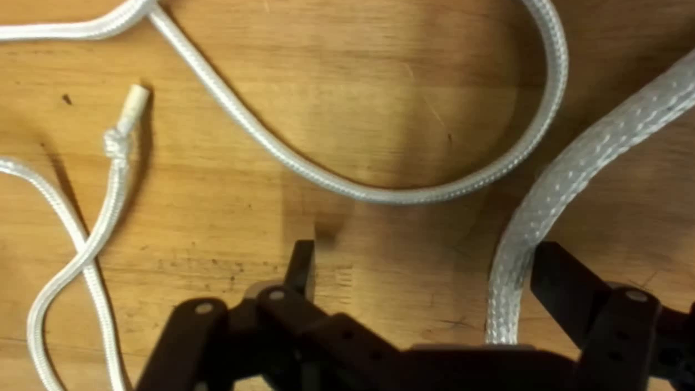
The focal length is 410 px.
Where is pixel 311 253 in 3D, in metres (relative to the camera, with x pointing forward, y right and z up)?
(0.144, -0.013, -0.020)

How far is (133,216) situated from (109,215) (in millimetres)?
14

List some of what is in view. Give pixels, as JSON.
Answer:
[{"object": "thin white rope", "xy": [402, 197]}, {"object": "thick white rope", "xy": [560, 179]}]

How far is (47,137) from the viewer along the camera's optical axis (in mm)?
181

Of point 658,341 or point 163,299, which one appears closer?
point 658,341

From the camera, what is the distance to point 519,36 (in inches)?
5.32

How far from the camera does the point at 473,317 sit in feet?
0.60

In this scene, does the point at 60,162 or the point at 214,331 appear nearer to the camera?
the point at 214,331

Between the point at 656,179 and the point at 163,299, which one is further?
the point at 163,299

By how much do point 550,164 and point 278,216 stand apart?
0.361ft

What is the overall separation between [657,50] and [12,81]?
0.799ft

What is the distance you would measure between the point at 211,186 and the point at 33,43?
0.09m

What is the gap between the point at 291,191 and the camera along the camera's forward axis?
172 millimetres

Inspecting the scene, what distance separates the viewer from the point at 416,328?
0.626ft

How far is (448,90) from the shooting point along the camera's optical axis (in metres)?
0.14

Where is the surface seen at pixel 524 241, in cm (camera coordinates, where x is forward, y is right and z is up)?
(15.1, 6.6, -1.7)

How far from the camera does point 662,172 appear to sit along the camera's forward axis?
145 millimetres

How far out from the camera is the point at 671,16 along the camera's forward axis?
0.13 meters
